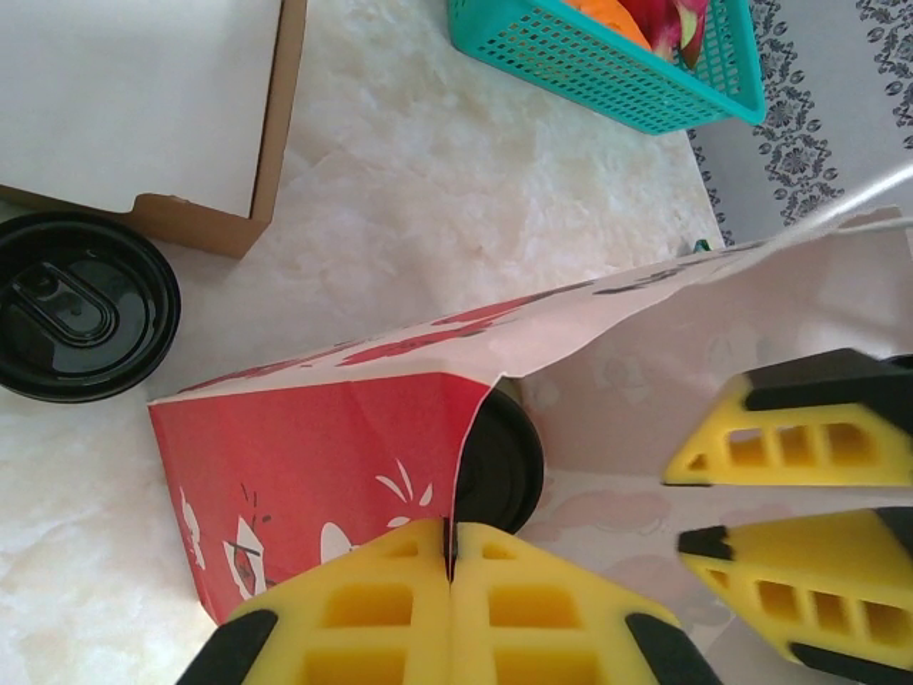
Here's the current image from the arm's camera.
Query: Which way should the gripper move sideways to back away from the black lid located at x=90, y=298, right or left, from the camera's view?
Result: right
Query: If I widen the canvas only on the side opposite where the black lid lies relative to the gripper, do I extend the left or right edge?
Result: right
